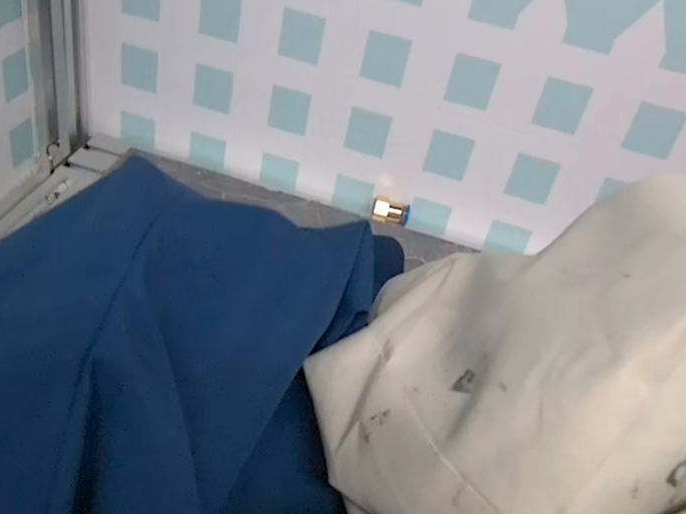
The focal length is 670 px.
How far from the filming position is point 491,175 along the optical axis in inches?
19.83

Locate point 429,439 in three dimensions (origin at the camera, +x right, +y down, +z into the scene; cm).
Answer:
(2.1, 4.3, 16.8)

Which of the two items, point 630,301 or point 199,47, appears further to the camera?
point 199,47

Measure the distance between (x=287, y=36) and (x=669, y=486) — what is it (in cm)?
39.5

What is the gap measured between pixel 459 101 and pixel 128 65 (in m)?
0.245

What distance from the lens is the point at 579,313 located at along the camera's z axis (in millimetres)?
166

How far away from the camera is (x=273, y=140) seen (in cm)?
51.7

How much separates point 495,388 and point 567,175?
0.360 meters

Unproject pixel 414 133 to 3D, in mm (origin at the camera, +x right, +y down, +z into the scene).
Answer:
(48, -80, 498)

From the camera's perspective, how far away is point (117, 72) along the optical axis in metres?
0.513

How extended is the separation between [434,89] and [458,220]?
0.308ft

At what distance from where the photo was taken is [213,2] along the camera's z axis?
1.567 feet

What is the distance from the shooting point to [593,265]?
17.5 cm

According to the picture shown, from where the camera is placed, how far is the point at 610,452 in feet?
0.488

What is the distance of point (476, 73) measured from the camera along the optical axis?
18.61 inches

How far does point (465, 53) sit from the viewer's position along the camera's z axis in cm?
46.9

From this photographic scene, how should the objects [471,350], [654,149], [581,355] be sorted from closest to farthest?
[581,355] < [471,350] < [654,149]

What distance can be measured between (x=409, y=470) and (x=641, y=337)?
0.060 m

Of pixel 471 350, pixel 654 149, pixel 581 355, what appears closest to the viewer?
pixel 581 355

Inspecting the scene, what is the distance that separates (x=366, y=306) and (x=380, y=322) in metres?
0.016

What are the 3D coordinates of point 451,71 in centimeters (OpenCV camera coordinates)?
(7.0, -11.3, 47.5)

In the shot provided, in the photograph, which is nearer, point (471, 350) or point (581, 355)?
point (581, 355)

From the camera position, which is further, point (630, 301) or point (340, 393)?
point (340, 393)
